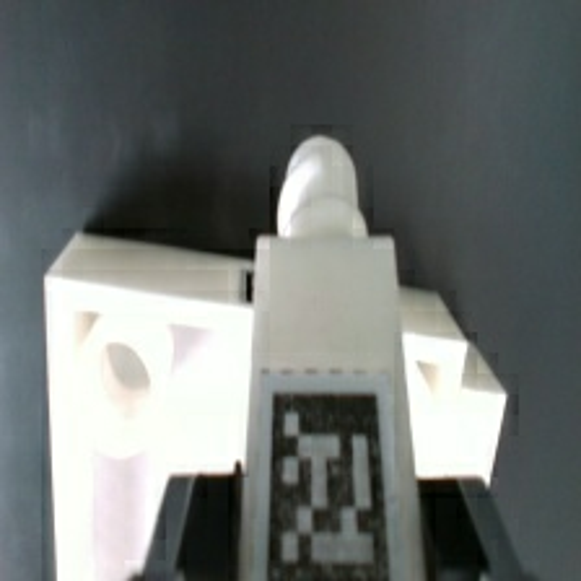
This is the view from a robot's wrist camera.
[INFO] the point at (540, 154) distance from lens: 0.186 meters
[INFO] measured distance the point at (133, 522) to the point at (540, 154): 0.215 meters
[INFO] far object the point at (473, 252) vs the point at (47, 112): the point at (473, 252)
